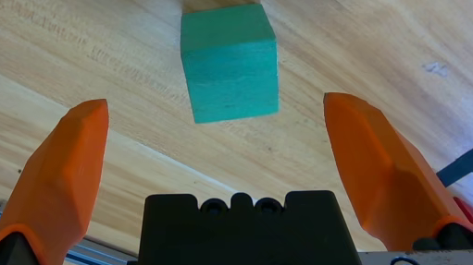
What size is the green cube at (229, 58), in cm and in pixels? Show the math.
Real span ≈ 5.4 cm
Opposite edges: (223, 8), (238, 118)
Apparent span = √((238 − 223)² + (118 − 8)²) = 111 px
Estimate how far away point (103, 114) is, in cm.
12.8
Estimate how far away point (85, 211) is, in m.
0.108
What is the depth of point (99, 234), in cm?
29.1
